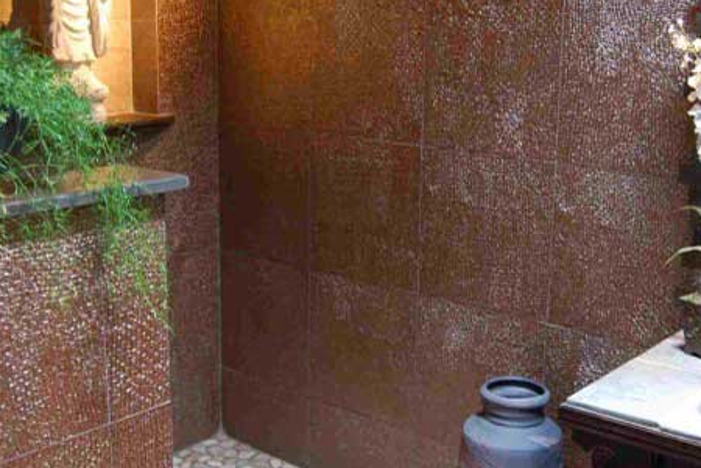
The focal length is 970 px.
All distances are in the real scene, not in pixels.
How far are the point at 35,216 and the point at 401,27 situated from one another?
154 cm

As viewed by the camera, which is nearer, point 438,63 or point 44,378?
point 44,378

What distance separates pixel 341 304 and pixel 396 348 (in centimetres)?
27

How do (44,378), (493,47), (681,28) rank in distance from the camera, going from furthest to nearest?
(493,47) > (681,28) > (44,378)

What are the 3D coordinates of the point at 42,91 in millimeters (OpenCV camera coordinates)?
(-579, -270, 1887)

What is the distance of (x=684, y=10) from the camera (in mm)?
2495

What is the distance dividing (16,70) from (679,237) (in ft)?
5.63

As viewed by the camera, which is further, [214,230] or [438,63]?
[214,230]

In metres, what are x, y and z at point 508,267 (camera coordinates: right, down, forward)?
(0.49, 0.10, 2.98)

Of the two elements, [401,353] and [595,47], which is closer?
[595,47]

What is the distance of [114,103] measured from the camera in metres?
3.65

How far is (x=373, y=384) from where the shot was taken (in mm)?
3438

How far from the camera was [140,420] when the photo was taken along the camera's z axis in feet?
7.45

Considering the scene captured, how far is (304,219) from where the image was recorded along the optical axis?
11.6ft

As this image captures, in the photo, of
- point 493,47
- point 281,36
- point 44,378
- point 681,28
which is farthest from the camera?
point 281,36

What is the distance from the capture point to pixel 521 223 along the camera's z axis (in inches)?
115

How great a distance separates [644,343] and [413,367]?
871 mm

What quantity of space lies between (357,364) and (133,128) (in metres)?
1.16

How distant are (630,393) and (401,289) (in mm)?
1275

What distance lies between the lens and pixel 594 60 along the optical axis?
2700 mm

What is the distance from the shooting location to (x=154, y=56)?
3.55 m

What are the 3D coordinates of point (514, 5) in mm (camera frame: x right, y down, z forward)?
(489, -680, 2849)

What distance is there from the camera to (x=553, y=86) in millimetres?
2798
